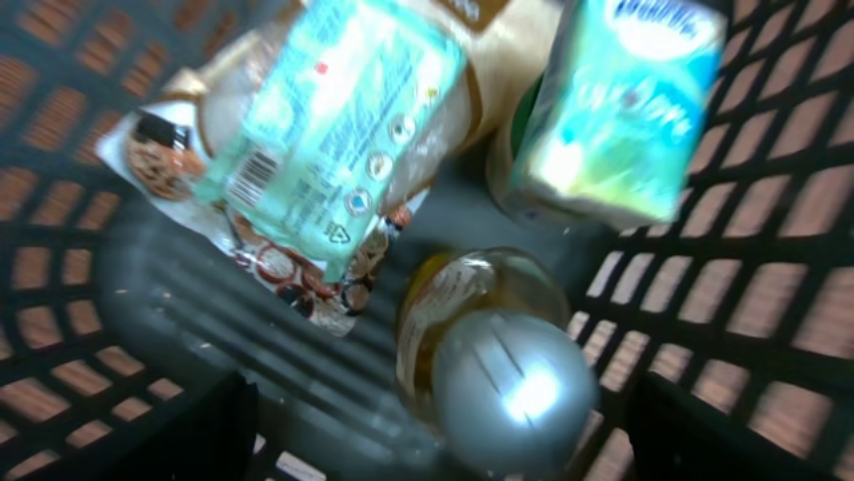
- If the barcode switched sides relative to the gripper, would it end up on the camera's left?
- no
- Is `depth(the silver lid) - depth(the pale green packet at (360, 80))` positive or negative?
- negative
- Should I advise someone starting from the barcode to search to the right in the image for the blue-green tissue pack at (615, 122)?
- yes
- To start with the leftmost of the two items in the image, which should the arm pick up, the pale green packet at (360, 80) or the silver lid?
- the pale green packet
- Is it false that the silver lid is closer to the camera than the blue-green tissue pack?
- no
- If you had to point to where the blue-green tissue pack is, would you point left or right of centre?
- right
